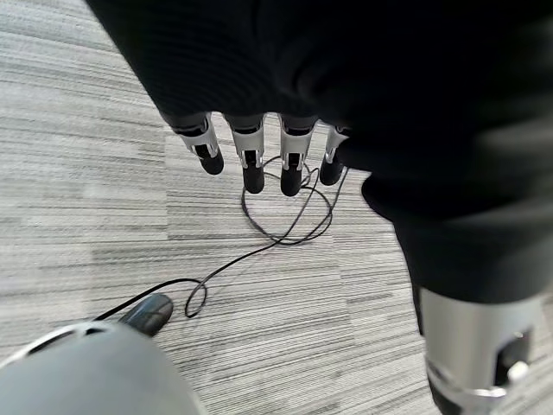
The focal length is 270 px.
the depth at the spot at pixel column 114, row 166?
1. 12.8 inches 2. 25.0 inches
2
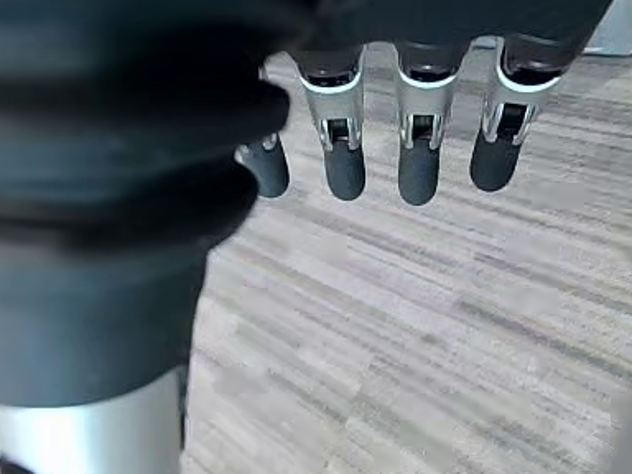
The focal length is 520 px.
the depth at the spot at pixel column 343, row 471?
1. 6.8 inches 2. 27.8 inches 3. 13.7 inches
2
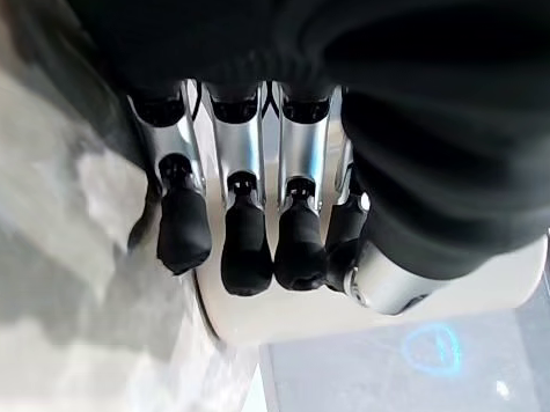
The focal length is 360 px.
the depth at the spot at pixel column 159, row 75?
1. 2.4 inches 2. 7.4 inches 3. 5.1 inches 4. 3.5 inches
4
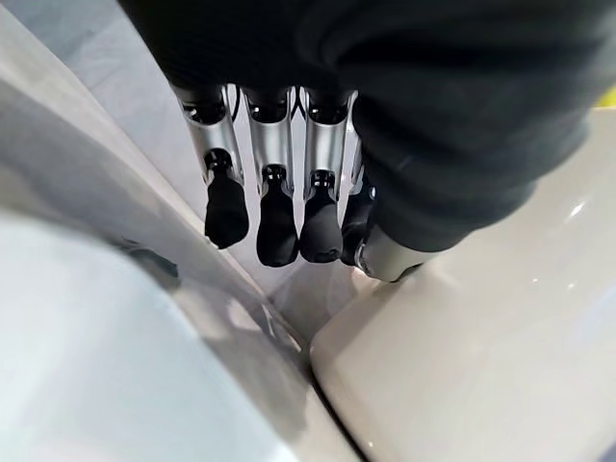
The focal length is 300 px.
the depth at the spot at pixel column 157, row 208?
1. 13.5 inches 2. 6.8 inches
2
